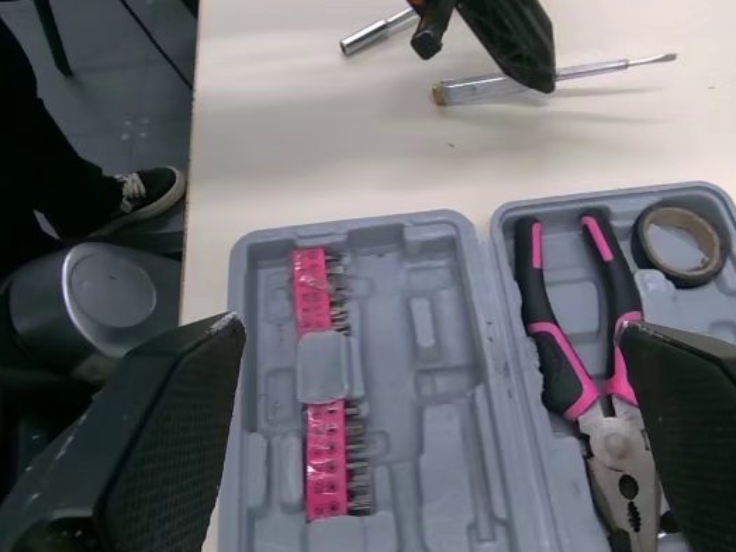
Width of the tape roll located at (663, 217) greater than 6.4 centimetres? True or false?
Answer: false
Estimate the real-world distance between the pink bit strip located at (325, 418) and the screwdriver located at (466, 90).
Answer: 21.4 centimetres
What depth would a depth sensor at the camera report for the tape roll located at (663, 217)?
Answer: 26.5 centimetres
